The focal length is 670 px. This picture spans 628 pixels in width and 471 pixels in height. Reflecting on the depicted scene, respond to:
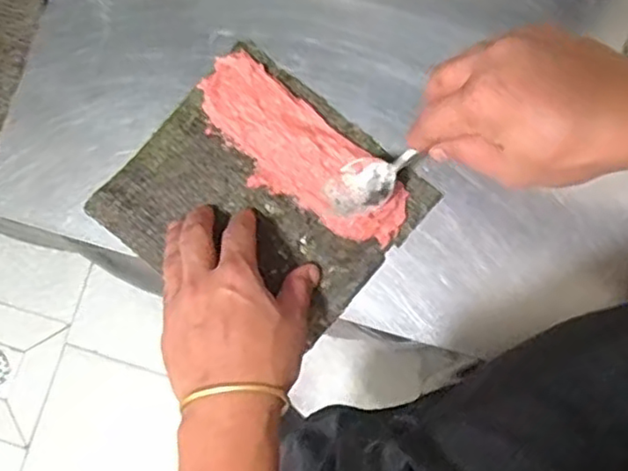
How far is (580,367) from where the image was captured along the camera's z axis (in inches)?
11.04

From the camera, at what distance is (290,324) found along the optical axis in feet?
1.42

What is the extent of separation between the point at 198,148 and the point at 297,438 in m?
0.37

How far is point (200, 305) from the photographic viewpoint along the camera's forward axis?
1.363ft

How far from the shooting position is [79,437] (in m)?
1.28

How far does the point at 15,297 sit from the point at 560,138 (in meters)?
1.24

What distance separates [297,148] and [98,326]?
0.95m

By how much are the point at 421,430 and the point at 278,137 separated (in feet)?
0.93

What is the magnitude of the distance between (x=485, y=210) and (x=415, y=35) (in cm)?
14.7

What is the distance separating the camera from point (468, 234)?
0.50 m

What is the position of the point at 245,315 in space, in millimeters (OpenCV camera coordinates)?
(-42, 49, 410)

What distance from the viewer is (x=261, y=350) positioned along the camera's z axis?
0.41 metres

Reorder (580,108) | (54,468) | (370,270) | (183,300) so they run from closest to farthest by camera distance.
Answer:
1. (580,108)
2. (183,300)
3. (370,270)
4. (54,468)

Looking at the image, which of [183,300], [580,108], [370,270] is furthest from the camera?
[370,270]

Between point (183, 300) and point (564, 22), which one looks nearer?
point (183, 300)

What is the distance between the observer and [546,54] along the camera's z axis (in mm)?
353

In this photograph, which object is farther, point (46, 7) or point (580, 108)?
point (46, 7)

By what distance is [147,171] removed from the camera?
0.52 metres

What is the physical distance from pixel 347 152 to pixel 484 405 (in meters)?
0.26

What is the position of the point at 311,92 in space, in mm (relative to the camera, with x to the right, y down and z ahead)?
(-2, -111, 519)

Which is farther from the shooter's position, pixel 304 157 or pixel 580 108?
pixel 304 157

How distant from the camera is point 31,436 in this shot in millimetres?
1285

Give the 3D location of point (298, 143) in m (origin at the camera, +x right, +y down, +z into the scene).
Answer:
(-0.012, -0.069, 0.503)
